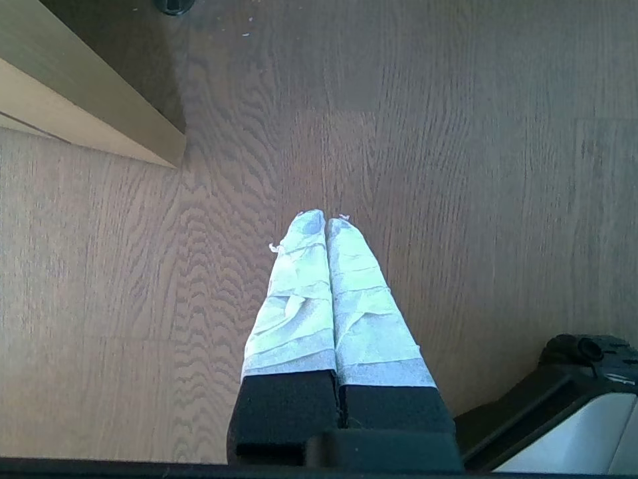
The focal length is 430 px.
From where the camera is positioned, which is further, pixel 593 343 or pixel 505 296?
pixel 505 296

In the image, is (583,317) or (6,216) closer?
(6,216)

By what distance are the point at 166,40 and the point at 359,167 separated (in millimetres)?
323

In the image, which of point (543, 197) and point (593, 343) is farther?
point (543, 197)

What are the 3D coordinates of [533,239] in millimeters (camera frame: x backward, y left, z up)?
(-617, -291, -1)

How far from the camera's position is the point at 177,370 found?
1.896 ft

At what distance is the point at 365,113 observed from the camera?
607 mm

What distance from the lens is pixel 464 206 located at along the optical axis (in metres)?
0.61

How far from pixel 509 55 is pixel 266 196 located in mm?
386

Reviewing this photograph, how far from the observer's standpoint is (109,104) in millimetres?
355

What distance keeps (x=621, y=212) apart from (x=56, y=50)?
0.69 metres

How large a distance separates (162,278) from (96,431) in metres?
0.23

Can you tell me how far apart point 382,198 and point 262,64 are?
250 mm

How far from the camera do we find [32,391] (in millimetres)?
565

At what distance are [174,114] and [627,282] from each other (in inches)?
26.08

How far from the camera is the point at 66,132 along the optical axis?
449 mm

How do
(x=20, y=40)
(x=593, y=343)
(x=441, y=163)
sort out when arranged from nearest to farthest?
(x=20, y=40)
(x=593, y=343)
(x=441, y=163)

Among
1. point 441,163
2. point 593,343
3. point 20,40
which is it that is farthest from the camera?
point 441,163

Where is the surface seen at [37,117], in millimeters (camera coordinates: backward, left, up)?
(-392, 270, 117)

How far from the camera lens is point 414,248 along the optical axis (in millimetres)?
607

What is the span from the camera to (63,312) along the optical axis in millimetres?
567

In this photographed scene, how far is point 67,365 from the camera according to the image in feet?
1.86

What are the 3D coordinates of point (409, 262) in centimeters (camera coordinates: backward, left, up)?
(-60.6, -12.2, -3.2)
